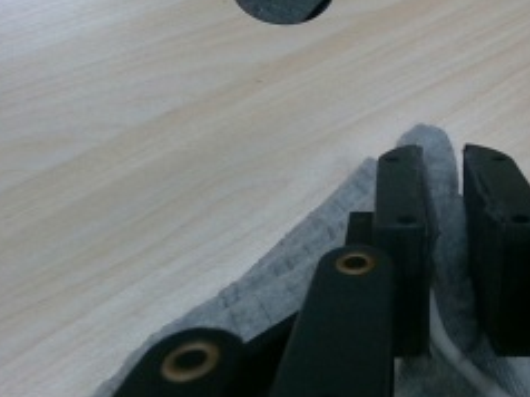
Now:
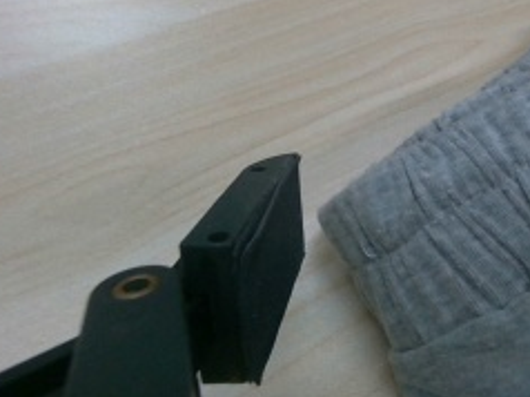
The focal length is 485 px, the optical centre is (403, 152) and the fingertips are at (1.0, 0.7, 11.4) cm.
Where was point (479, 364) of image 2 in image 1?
out of view
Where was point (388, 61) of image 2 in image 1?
[188, 219]
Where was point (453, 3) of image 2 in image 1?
[265, 137]
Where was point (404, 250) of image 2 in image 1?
out of view
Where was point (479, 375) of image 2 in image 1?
out of view
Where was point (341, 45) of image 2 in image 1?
[140, 208]
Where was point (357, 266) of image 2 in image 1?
out of view
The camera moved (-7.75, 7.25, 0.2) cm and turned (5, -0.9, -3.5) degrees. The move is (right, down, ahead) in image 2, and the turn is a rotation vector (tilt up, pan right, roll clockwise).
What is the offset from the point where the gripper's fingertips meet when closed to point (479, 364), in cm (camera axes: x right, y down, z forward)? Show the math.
Same point in image 1: out of view, so can't triangulate
Estimated depth ≈ 11.6 cm
Right of the camera = (x - centre x) * depth / focal length = (479 - 403) * 11.6 / 485 = 1.8 cm
Down from the camera = (y - centre y) * depth / focal length = (364 - 152) * 11.6 / 485 = 5.1 cm
From the fingertips = (right, down, depth) - fingertips = (1.8, 5.1, 11.6) - (1.0, 0.7, 11.4) = (0.8, 4.4, 0.2) cm
Between the fingers? no
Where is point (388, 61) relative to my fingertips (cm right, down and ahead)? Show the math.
Same point in image 1: (188, 219)
Lens distortion: small
Corrected for the turn = (188, 219) rotated by (-5, 0.9, 3.5) degrees = (189, 249)
Shift in x = 189 - 388 = -199 px
Pixels from centre = 189 - 403 = -214 px
Depth = (focal length * move right - pixels from centre * move ahead) / shift = (485 * (-7.75) - (-214) * 0.2) / (-199) = (-3758.75 - (-42.8)) / (-199) = -3715.95 / (-199) = 18.7 cm
Right of the camera = (x - centre x) * depth / focal length = (388 - 403) * 18.7 / 485 = -0.6 cm
Down from the camera = (y - centre y) * depth / focal length = (61 - 152) * 18.7 / 485 = -3.5 cm
From the fingertips = (right, down, depth) - fingertips = (-0.6, -3.5, 18.7) - (1.0, 0.7, 11.4) = (-1.6, -4.2, 7.3) cm
Between the fingers? no
